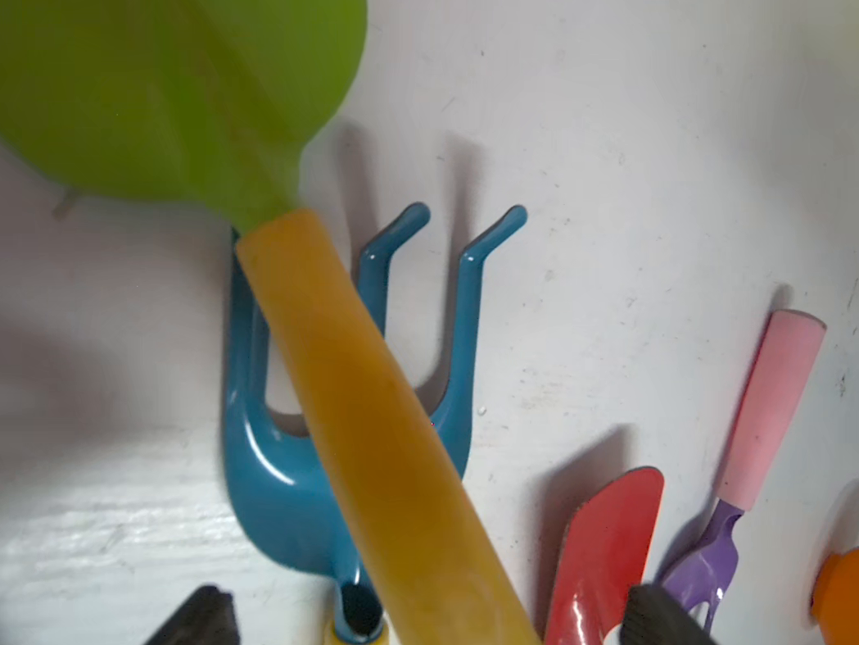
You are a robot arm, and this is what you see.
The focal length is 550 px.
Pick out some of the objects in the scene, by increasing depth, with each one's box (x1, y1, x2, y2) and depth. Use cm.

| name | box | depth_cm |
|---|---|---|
| light blue plastic object | [224, 203, 527, 645] | 13.7 |
| purple fork with pink handle | [661, 310, 825, 631] | 28.8 |

